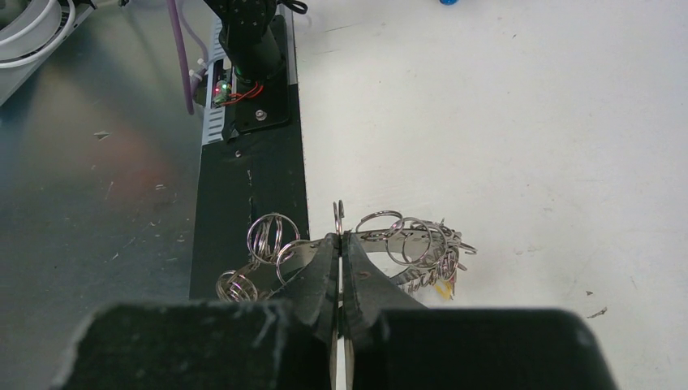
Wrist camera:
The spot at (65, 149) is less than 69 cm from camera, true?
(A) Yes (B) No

A

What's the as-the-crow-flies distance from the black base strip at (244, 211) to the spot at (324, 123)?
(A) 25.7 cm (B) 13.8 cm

B

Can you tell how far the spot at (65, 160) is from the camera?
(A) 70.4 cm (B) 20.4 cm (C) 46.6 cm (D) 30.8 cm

C

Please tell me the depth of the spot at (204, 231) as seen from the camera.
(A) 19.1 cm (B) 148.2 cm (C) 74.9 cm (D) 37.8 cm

D

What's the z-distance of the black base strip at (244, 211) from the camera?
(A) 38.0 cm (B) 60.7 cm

A

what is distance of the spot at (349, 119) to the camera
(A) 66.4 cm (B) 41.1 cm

B

